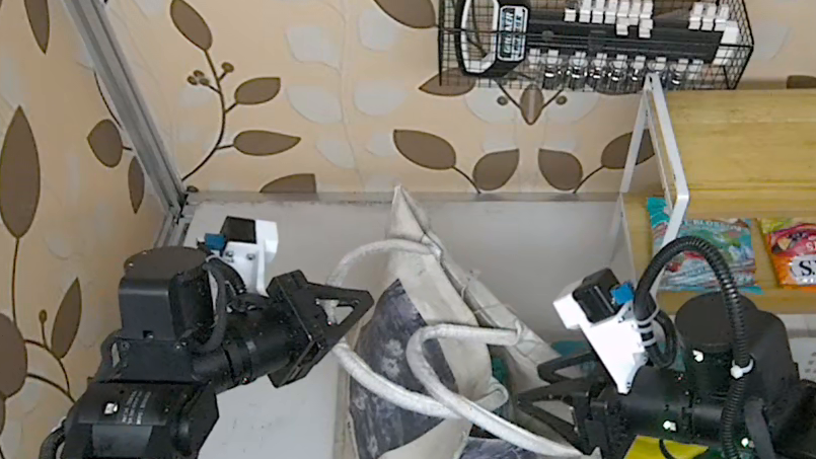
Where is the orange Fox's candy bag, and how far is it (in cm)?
(812, 255), 90.6 cm
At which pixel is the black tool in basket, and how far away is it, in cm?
(497, 32), 85.4 cm
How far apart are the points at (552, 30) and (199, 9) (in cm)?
49.9
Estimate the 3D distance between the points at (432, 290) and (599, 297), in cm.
27.4
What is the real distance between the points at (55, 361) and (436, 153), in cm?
61.2
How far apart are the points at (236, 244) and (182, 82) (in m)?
0.56
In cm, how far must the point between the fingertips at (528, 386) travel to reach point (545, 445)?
5.7
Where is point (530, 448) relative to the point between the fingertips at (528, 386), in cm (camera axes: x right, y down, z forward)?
0.2, 5.7, 0.7
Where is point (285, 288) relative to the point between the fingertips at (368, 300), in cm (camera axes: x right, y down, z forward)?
-5.3, -1.3, -9.3
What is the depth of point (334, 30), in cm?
102.7
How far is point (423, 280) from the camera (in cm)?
80.8
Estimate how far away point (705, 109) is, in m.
0.87
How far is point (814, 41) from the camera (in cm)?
103.6
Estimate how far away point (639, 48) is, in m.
0.84
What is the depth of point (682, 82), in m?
0.90
